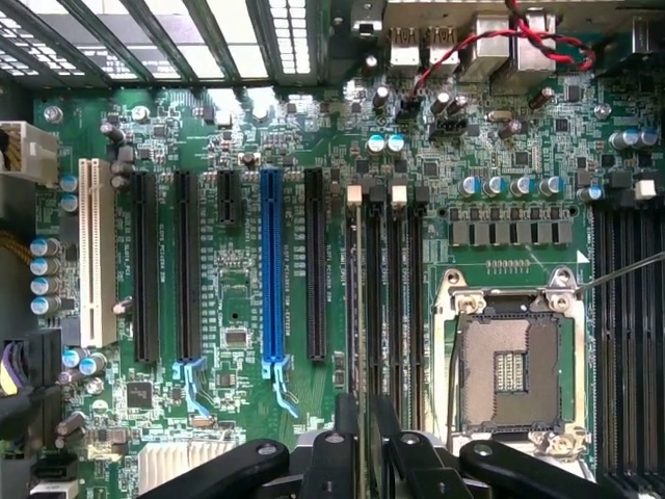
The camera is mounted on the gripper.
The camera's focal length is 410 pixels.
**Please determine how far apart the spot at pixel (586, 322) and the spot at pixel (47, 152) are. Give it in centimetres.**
27 centimetres

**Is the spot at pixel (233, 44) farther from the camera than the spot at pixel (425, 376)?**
No

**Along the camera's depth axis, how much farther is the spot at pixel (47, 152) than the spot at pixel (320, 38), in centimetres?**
3 centimetres

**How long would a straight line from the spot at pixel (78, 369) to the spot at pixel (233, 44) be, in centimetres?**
16 centimetres

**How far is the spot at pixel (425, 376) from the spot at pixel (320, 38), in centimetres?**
16 centimetres

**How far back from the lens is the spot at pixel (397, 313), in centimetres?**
20 centimetres

